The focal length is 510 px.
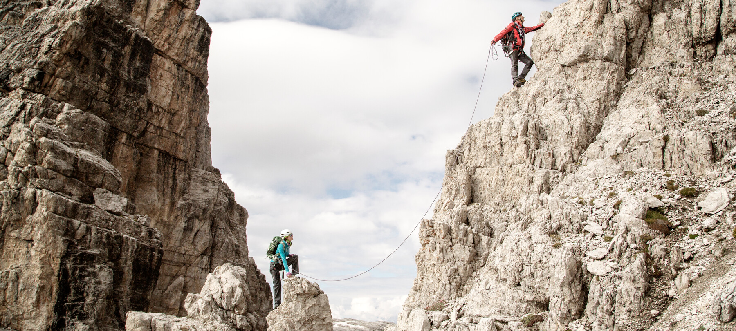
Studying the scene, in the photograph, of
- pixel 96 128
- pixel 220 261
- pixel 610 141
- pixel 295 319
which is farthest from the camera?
pixel 220 261

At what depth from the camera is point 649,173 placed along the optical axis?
22141 mm

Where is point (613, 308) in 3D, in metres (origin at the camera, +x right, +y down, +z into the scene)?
(8.76, 5.10, 18.08)

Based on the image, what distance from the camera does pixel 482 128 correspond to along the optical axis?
93.3 feet

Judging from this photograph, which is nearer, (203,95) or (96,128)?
(96,128)

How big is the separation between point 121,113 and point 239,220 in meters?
14.7

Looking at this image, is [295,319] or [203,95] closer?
[295,319]

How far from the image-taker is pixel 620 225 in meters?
20.3

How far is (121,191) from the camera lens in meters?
32.5

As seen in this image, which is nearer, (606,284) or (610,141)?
(606,284)

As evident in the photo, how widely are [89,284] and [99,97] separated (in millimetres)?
12520

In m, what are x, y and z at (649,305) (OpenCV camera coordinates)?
(9.79, 4.85, 17.61)

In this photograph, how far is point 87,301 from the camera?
24.3m

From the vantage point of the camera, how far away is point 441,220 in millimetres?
26078

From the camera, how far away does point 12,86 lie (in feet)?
93.6

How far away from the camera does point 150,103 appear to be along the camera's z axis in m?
35.9

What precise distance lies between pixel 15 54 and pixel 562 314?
32.0 meters

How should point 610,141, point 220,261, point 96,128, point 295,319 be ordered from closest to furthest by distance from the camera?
point 295,319
point 610,141
point 96,128
point 220,261

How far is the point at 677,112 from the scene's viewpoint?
937 inches

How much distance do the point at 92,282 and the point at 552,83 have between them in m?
26.3

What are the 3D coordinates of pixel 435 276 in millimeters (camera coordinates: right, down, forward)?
(3264, 5366, 24578)

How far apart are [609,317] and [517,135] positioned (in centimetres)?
1144

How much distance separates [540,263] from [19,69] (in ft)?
97.9
